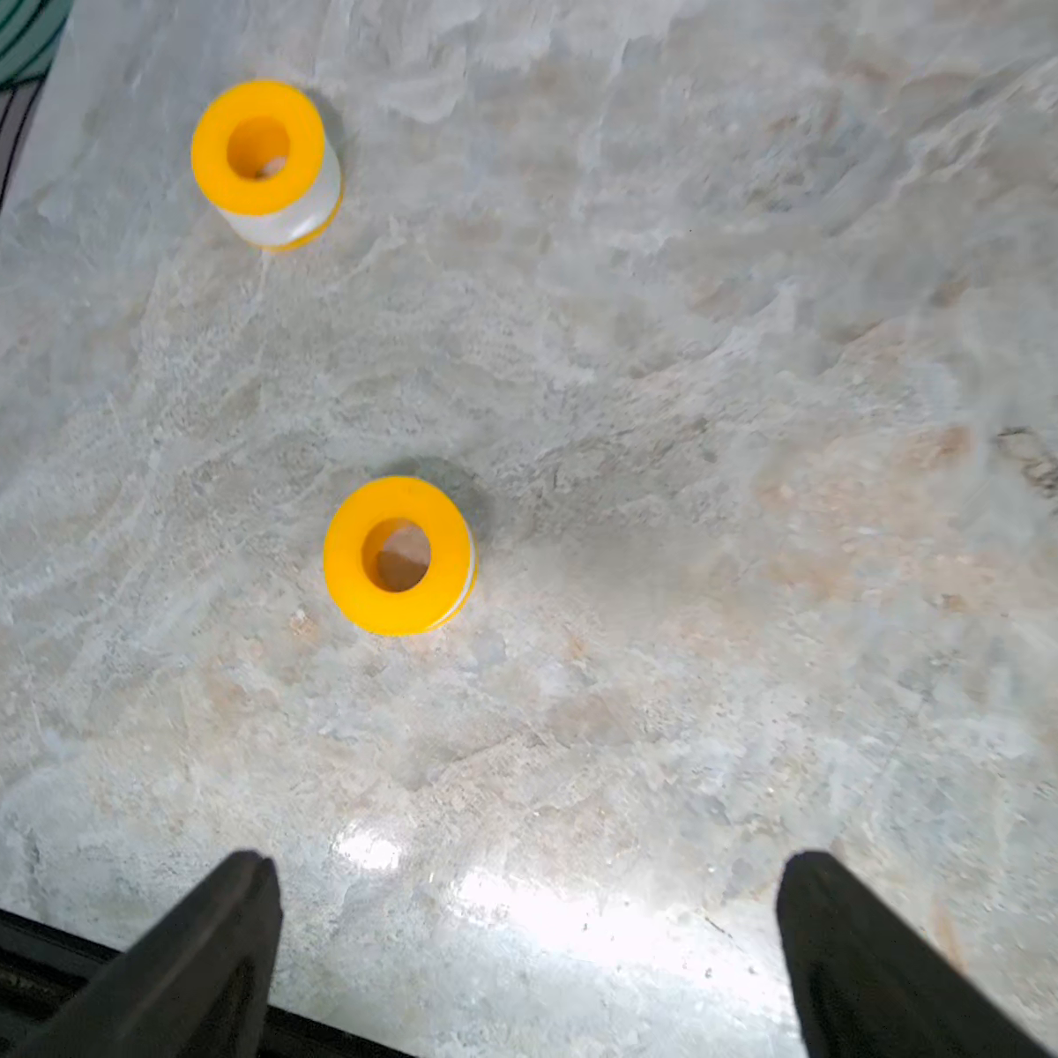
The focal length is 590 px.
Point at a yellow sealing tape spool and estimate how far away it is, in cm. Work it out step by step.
Pixel: (394, 501)
Edges: (385, 478), (411, 634)
Size in pixels = sqrt((411 - 385)**2 + (634 - 478)**2) = 158 px
Actual size ~ 6.2 cm
Depth = focal length * actual size / size in pixels = 590 * 6.2 / 158 = 23.2 cm
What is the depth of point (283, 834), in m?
0.258
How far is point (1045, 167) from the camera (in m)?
0.273
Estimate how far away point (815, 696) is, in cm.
24.9
